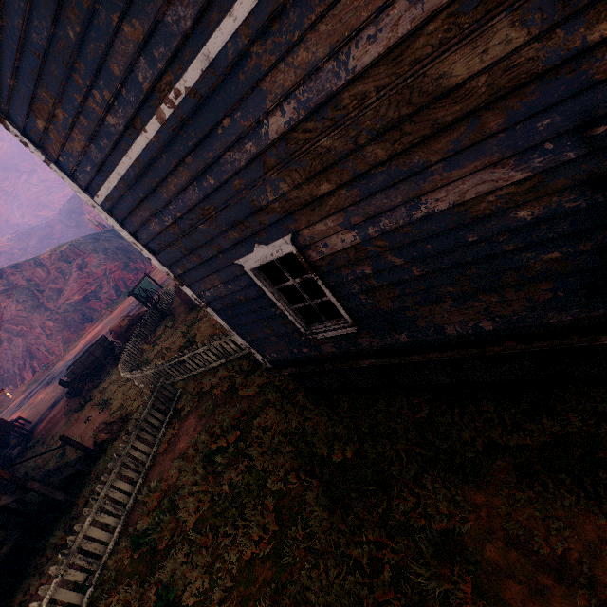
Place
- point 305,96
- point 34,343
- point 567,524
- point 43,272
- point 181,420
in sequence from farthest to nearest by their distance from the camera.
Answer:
1. point 43,272
2. point 34,343
3. point 181,420
4. point 567,524
5. point 305,96

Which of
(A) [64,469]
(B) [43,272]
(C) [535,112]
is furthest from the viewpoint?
(B) [43,272]

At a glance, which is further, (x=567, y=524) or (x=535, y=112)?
(x=567, y=524)

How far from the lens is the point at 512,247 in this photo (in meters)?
2.77

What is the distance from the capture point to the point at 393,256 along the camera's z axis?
3287 millimetres

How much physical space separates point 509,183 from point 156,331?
19.0 metres

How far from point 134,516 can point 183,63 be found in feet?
29.3

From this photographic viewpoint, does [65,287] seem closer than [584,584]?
No

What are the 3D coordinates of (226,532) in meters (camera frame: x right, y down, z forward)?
(-1.36, 4.03, 5.34)

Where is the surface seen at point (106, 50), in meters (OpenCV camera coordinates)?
(-1.76, -2.26, 2.72)

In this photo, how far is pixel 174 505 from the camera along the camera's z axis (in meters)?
6.56

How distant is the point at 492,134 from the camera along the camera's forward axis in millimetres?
2229

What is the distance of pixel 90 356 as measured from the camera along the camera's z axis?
680 inches

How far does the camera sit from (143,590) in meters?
5.47

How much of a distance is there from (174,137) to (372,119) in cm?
204

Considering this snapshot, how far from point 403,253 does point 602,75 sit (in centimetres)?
179

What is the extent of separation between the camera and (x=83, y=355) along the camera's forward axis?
1836cm

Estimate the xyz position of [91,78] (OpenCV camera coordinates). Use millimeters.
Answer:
(-2061, -2190, 2951)

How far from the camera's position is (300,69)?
2338 mm

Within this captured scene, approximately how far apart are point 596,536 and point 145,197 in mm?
6176

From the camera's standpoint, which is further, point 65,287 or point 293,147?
point 65,287

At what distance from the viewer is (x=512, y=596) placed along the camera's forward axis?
10.2 feet

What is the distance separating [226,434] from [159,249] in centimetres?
447
